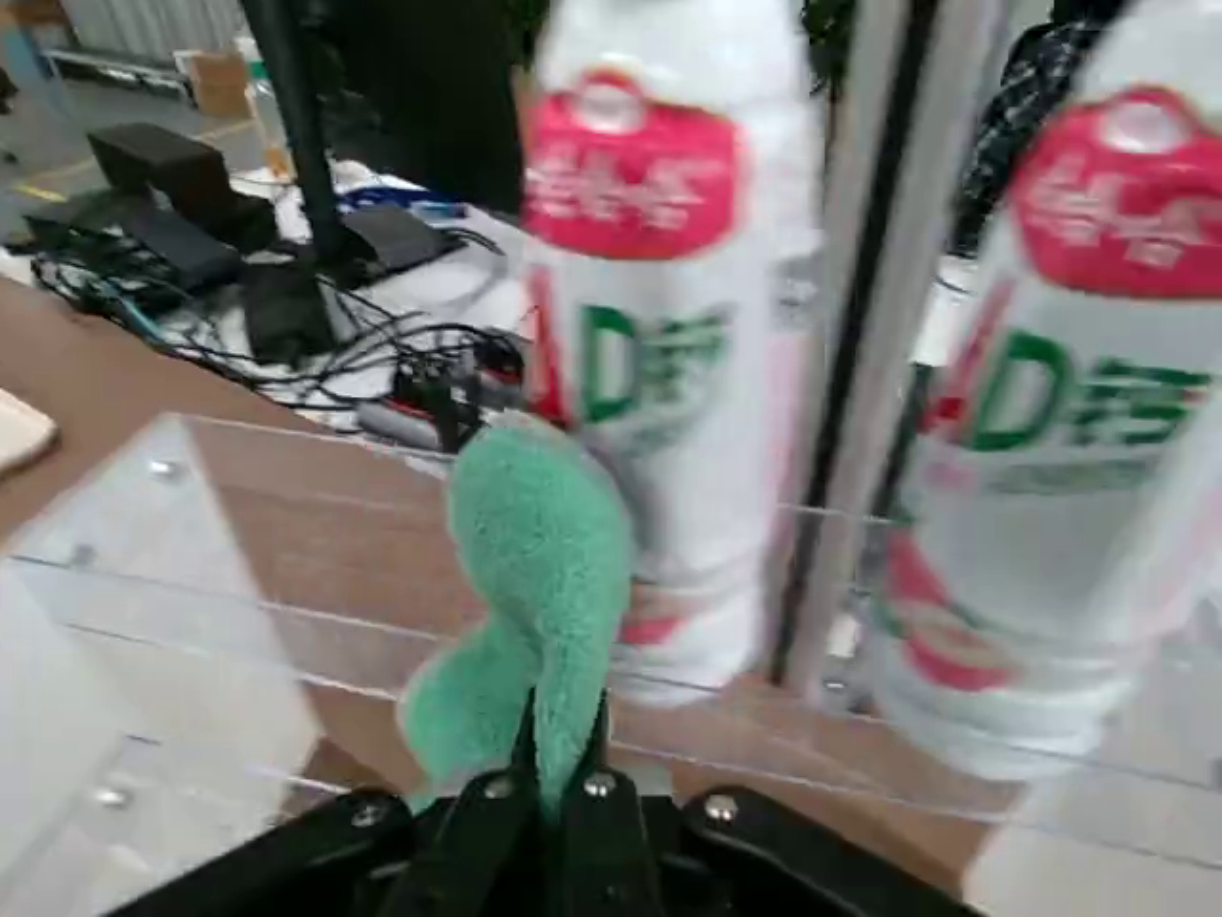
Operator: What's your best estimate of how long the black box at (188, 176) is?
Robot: Roughly 267 mm at its longest.
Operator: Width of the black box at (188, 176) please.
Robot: About 87 mm.
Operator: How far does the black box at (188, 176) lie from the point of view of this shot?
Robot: Around 881 mm.
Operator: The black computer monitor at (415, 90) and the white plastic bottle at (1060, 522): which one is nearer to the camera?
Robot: Pretty sure it's the white plastic bottle.
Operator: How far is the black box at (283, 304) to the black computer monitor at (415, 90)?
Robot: approx 266 mm
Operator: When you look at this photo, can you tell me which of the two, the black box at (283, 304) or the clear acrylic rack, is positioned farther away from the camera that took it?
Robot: That would be the black box.
